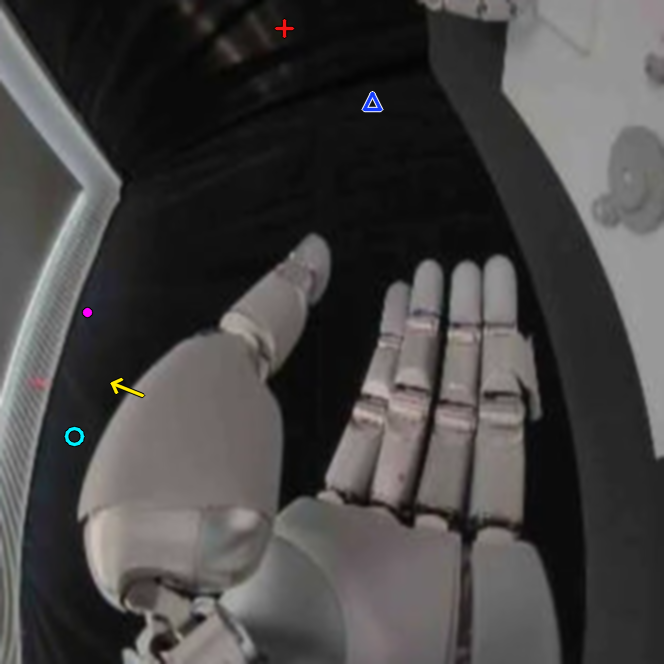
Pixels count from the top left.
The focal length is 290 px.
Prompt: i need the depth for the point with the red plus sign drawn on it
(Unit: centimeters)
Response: 110.7 cm

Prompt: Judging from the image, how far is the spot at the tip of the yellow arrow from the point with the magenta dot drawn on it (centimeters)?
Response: 52.9 cm

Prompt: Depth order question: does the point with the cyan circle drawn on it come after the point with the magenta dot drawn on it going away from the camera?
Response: no

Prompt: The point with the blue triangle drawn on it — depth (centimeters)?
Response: 120.0 cm

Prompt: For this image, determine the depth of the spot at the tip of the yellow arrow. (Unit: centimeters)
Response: 96.9 cm

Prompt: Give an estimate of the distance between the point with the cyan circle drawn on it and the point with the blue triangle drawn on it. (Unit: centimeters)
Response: 185.1 cm

